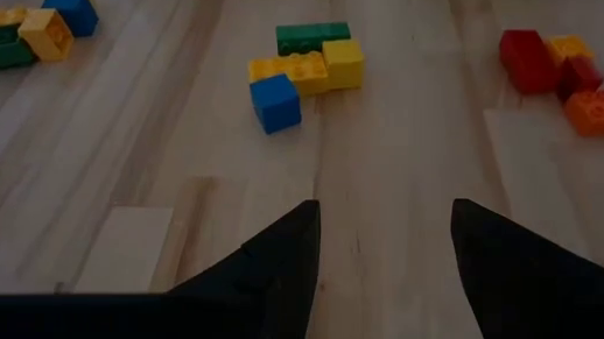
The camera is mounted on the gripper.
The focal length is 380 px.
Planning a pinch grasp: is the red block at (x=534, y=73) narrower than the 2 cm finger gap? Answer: no
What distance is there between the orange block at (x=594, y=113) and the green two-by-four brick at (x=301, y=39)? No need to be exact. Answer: 25 cm
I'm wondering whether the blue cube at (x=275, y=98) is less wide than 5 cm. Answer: yes
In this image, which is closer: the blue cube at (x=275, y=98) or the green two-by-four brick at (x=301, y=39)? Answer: the blue cube
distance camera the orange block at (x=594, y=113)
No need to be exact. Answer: 30 cm
